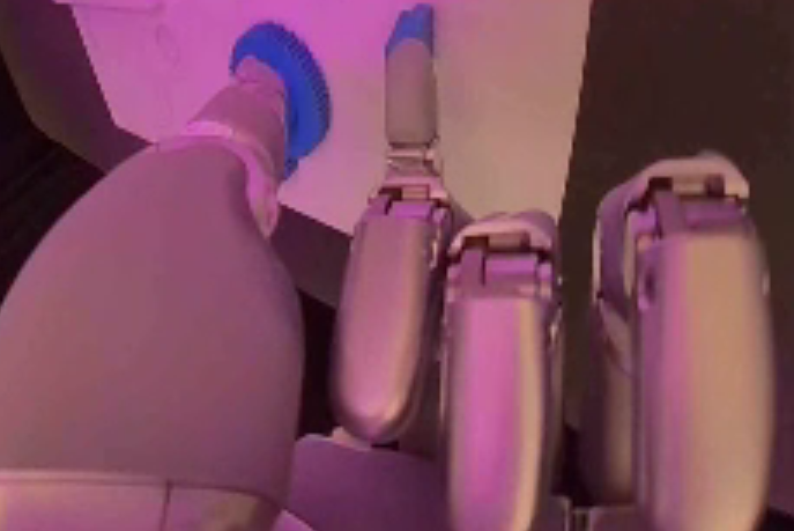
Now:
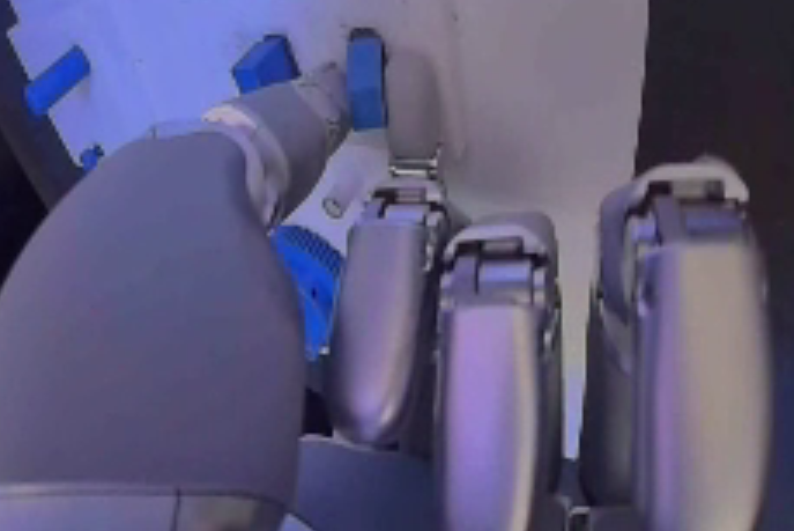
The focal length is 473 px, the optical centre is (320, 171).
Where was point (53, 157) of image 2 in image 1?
[32, 15]
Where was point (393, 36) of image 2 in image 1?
out of view
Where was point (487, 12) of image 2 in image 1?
out of view
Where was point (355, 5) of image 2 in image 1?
out of view
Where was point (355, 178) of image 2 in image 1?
out of view
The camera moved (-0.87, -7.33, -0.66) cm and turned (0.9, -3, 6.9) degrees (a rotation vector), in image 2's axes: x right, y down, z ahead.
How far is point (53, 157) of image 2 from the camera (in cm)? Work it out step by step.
In image 1: (32, 15)
Lens distortion: too large to triangulate
Depth by eye ≈ 43.6 cm
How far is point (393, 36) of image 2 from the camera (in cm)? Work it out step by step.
In image 1: out of view, so can't triangulate
Depth by eye ≈ 13.3 cm
